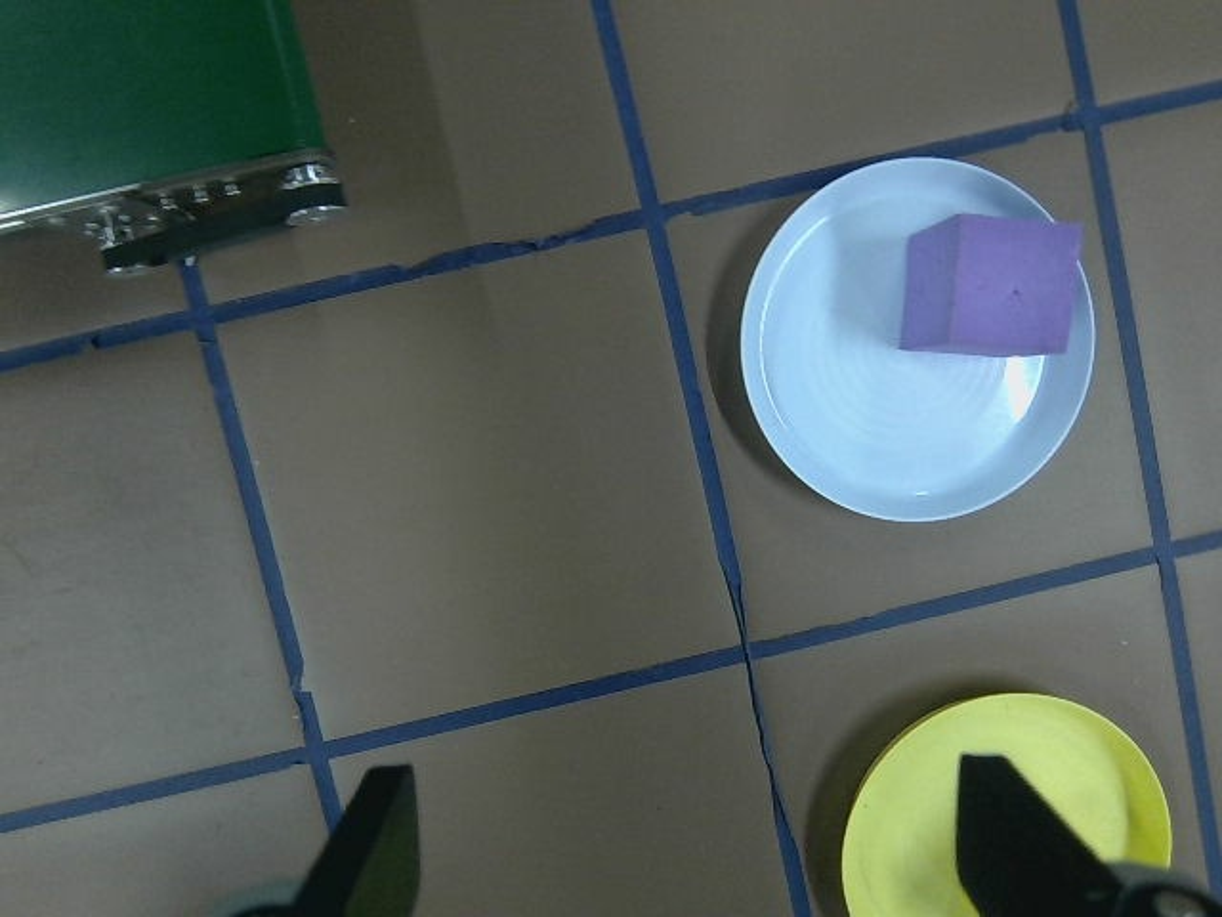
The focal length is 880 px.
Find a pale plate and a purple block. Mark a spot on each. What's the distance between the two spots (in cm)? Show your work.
Pale plate: at (905, 438), depth ≈ 47.6 cm
Purple block: at (990, 291), depth ≈ 41.3 cm
Offset across the image ≈ 7.0 cm
Depth offset = 47.6 − 41.3 = 6.3 cm
Distance = √(offset across the image² + depth offset²) = √(7.0² + 6.3²) = 9.4 cm
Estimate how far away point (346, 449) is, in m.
0.47
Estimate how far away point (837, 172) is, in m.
0.47
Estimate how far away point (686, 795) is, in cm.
49.4
